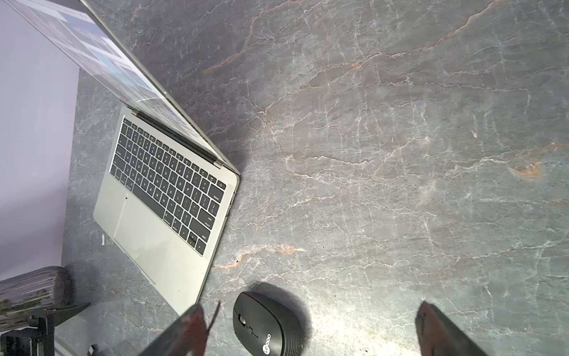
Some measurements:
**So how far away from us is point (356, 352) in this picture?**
About 24.2cm.

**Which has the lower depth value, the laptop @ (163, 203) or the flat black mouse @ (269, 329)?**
The flat black mouse is closer.

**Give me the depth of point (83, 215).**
The depth is 55.5cm.

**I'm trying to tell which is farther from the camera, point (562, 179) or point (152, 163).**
Point (152, 163) is the more distant one.

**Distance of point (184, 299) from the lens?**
It's about 36.7cm away.

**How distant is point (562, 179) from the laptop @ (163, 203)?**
Around 47.1cm, point to point.

